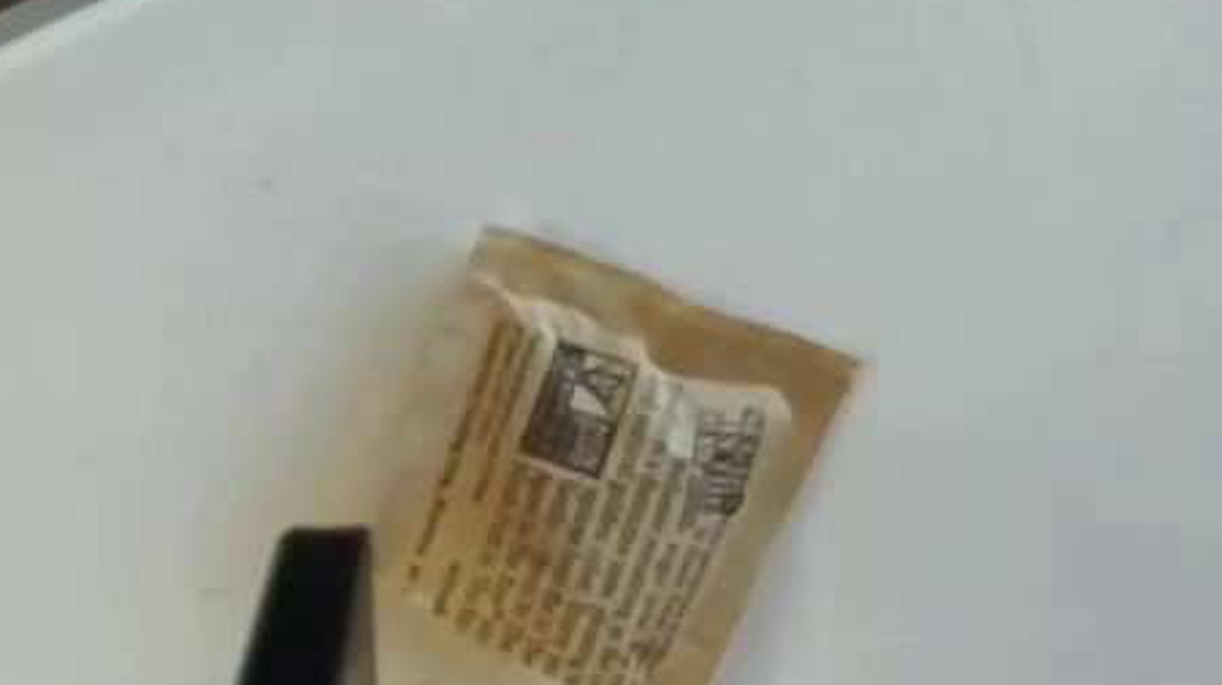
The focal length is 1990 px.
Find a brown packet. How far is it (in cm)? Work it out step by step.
Position in the image: (621, 412)
Opposite edges: (502, 657), (672, 294)
Span in pixels = √((672 - 502)² + (657 - 294)²) = 401 px
Actual span ≈ 4.9 cm
Distance from the camera = focal length × actual span / span in pixels = 1990 × 4.9 / 401 = 24.3 cm
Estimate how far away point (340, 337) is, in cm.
24.1
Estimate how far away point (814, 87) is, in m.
0.23
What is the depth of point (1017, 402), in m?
0.24
